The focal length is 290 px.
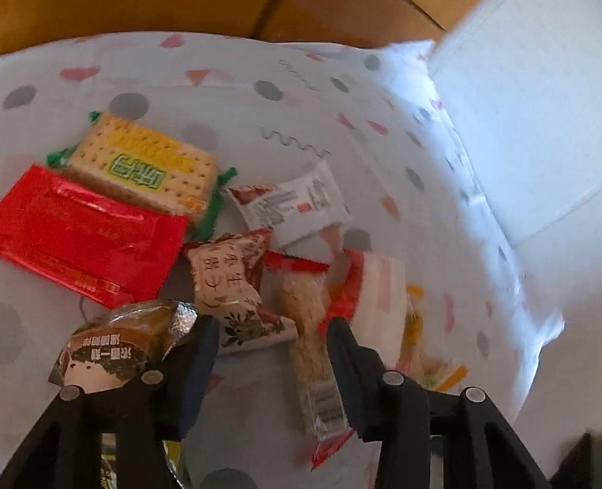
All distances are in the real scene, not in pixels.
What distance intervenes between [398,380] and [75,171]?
0.17m

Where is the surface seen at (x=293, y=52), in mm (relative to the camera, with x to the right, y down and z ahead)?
(-4, -255, 320)

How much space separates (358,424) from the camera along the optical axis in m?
0.07

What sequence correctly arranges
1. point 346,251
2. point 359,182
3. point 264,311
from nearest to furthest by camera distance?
point 264,311 < point 346,251 < point 359,182

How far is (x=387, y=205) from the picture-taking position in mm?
260

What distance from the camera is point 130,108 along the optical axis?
163mm

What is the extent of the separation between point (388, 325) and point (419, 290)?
0.212ft

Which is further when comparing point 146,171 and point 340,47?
point 340,47

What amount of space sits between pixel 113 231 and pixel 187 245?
3.9 centimetres

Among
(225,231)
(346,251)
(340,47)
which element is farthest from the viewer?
(340,47)

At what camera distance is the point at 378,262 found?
0.18 meters

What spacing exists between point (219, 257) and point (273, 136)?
0.434 feet

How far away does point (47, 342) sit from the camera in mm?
88

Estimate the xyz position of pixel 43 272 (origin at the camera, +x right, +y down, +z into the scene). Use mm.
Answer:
(-119, 13, 93)

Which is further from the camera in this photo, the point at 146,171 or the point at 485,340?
the point at 485,340

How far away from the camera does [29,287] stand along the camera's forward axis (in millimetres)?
92

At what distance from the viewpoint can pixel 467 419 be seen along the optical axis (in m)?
0.06

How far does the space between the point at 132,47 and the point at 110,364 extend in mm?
271

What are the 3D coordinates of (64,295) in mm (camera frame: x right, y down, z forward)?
(-113, 25, 102)

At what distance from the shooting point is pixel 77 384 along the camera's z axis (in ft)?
0.24

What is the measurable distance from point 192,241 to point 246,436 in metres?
0.11

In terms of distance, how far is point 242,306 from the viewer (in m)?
0.13

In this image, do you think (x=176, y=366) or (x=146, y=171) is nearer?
(x=176, y=366)
